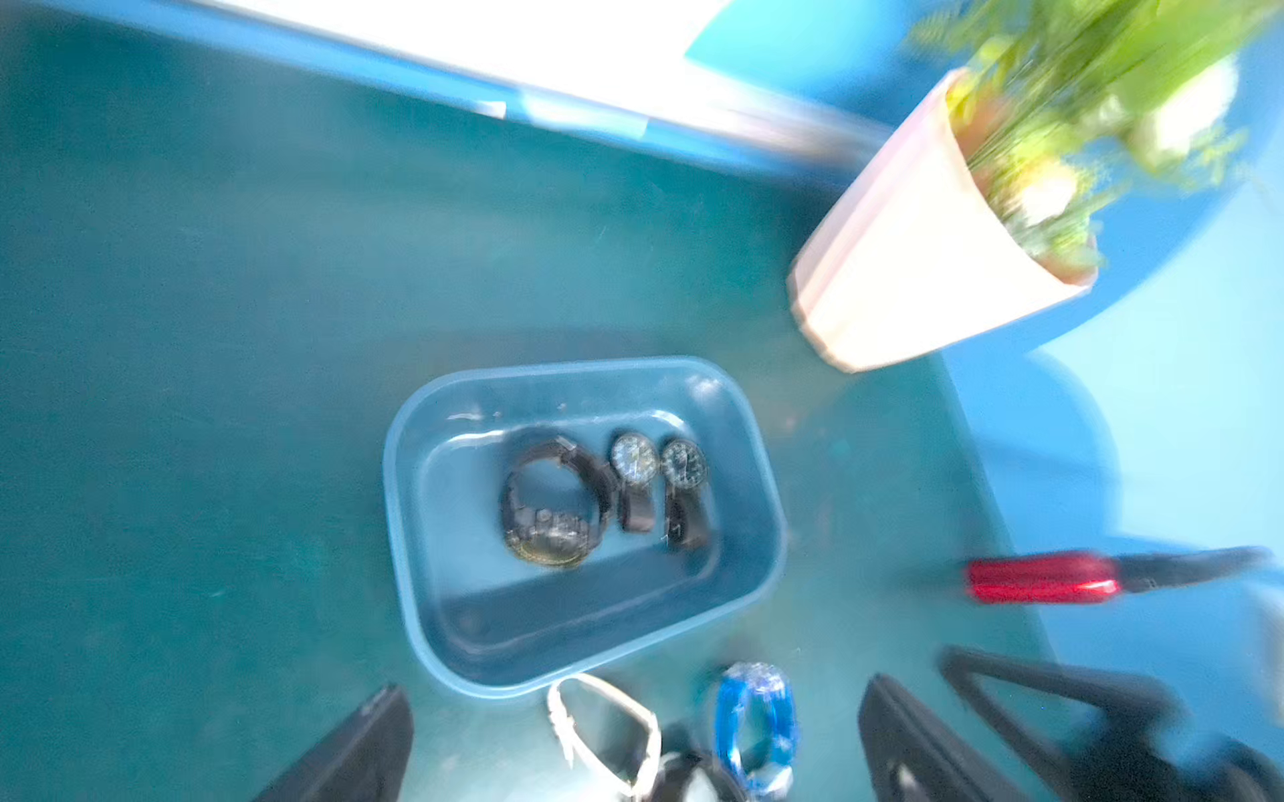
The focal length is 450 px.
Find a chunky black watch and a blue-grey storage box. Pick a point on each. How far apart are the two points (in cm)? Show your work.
Chunky black watch: at (546, 536), depth ≈ 25.8 cm
Blue-grey storage box: at (510, 625), depth ≈ 27.9 cm
Offset in the image plane ≈ 6.3 cm
Depth offset = 27.9 - 25.8 = 2.1 cm
Straight-line distance = sqrt(offset in the image plane^2 + depth offset^2) = sqrt(6.3^2 + 2.1^2) = 6.6 cm
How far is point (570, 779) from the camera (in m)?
0.273
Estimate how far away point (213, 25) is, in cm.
29.7
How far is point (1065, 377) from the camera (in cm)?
49.9
